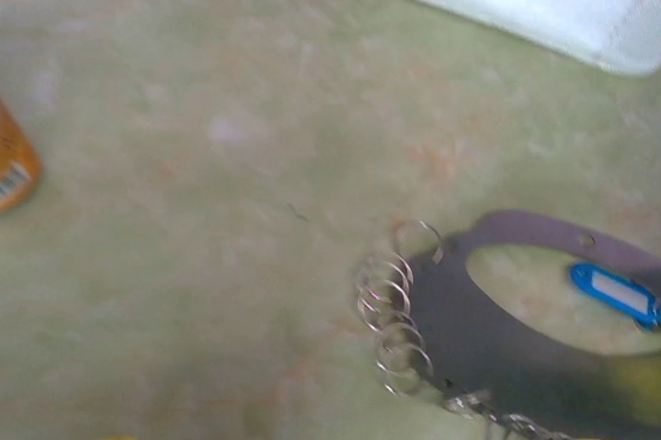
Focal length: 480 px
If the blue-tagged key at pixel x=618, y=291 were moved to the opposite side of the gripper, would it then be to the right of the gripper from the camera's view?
No
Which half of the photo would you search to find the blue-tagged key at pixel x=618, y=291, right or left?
Right
